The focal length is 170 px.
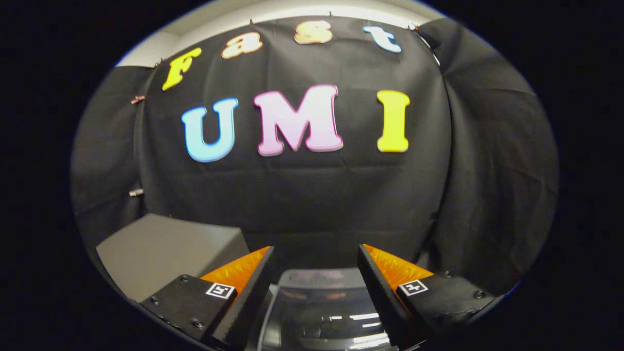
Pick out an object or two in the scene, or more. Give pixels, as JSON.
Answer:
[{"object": "black cloth wall", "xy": [302, 197]}]

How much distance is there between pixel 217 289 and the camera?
0.058m

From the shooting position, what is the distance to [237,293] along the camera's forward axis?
64 mm

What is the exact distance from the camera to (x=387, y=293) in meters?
0.062

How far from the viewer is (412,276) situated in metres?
0.072

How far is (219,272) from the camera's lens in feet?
0.269
